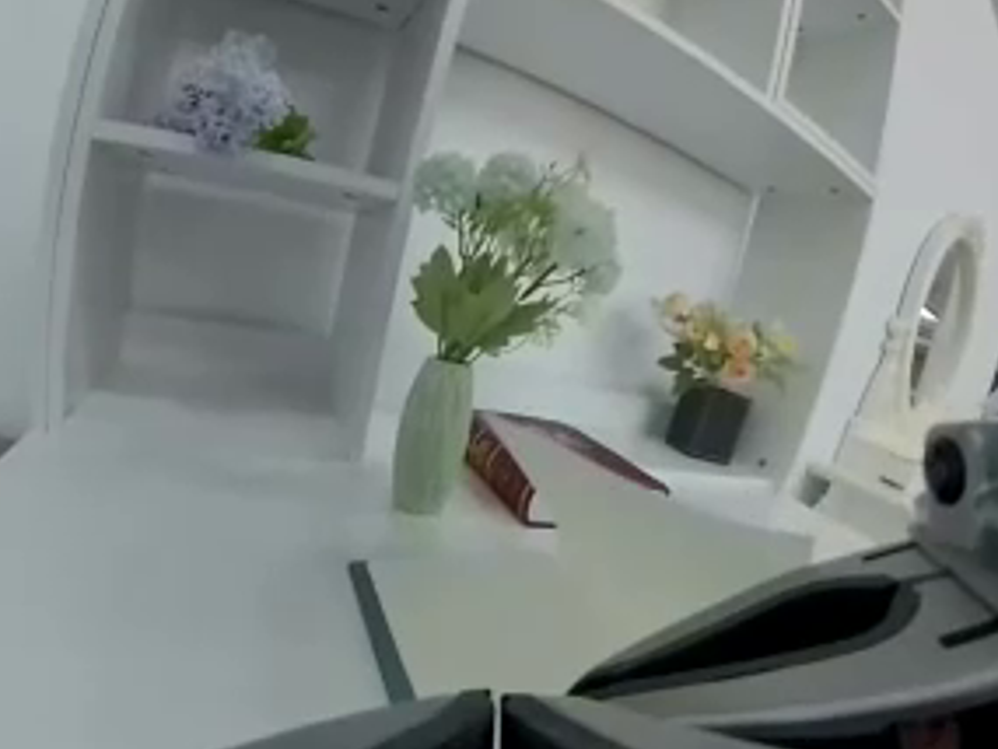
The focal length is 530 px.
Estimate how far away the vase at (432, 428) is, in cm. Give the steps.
Real span ≈ 12.1 cm
Opposite edges: (419, 511), (444, 363)
Span in the image = sqrt((444 - 419)^2 + (511 - 363)^2) = 150 px
Distance from the camera = focal length * real span / span in the image = 530 * 12.1 / 150 = 42.8 cm
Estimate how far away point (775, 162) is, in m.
0.720
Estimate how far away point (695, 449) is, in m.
0.849
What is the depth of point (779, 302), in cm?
85.7
